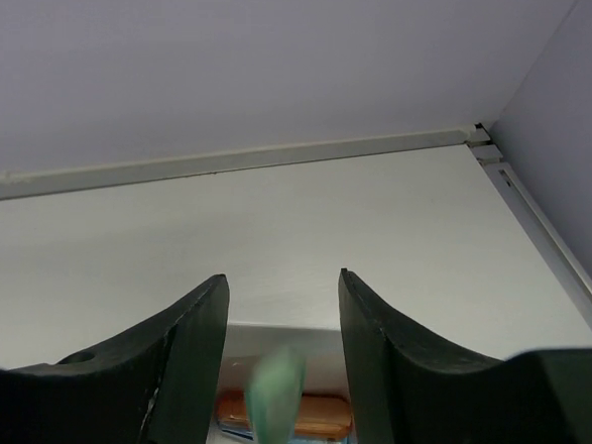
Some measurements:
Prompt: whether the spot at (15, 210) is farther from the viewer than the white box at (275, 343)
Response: Yes

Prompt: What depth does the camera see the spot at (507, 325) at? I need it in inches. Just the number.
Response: 13.1

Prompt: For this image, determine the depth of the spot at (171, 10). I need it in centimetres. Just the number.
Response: 30.5

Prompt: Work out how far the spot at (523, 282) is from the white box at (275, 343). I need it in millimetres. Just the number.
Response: 280

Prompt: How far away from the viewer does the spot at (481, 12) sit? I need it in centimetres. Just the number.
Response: 37.7

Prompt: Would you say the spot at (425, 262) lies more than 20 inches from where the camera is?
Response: No

